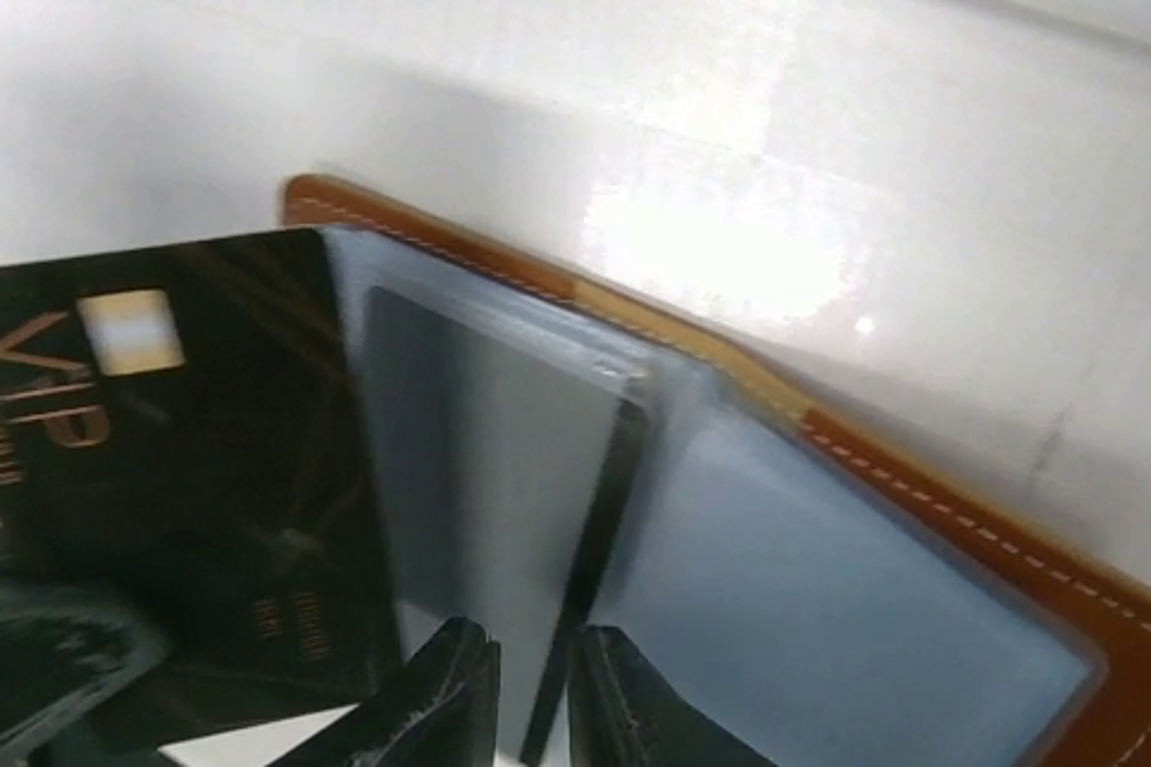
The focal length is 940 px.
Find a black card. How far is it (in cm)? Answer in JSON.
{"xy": [153, 403], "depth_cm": 13.3}
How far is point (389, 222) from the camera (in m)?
0.162
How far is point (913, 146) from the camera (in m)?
0.118
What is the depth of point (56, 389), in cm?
12.9
